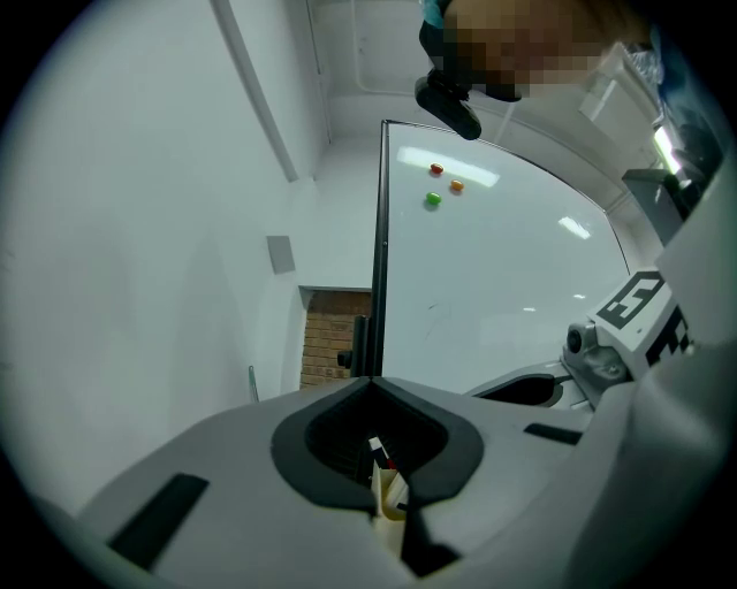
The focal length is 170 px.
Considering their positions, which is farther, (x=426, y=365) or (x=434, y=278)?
(x=434, y=278)

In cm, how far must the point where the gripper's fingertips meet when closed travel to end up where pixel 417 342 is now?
12.1

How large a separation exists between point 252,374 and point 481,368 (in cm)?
94.0

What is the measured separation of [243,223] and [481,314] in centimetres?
93.0

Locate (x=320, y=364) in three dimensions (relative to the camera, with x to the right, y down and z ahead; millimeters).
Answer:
(-297, 428, 1001)

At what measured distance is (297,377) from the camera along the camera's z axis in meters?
0.971

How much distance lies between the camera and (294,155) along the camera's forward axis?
2.938 ft

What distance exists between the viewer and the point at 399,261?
248 mm

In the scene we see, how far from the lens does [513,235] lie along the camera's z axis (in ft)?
0.898

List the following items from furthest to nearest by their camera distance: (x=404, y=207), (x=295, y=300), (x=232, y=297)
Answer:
1. (x=295, y=300)
2. (x=232, y=297)
3. (x=404, y=207)

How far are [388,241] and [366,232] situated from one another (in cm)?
89.6

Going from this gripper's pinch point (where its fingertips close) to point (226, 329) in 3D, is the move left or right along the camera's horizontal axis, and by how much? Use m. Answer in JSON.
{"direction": "left", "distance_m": 0.598}

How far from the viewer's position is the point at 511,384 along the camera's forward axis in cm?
12.0

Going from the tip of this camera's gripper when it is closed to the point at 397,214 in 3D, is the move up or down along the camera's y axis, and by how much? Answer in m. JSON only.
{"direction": "up", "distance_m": 0.187}

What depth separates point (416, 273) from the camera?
9.62 inches

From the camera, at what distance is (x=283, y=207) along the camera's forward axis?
0.980 metres

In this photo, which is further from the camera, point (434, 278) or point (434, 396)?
point (434, 278)

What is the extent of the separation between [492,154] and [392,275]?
51.2 cm

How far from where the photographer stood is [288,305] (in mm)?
917

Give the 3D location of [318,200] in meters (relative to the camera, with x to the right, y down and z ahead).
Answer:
(-0.380, -0.703, 1.181)

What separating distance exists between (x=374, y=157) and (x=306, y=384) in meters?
1.884

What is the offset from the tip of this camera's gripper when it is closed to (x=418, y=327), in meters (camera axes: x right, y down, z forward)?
(0.057, -0.010, 0.113)

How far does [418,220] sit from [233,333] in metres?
0.815

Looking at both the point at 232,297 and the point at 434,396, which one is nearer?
the point at 434,396

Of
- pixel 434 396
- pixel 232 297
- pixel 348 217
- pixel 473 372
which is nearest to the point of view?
pixel 434 396

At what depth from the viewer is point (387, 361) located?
0.687 ft

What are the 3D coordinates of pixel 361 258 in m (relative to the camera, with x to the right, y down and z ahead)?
(-0.051, -0.222, 1.048)
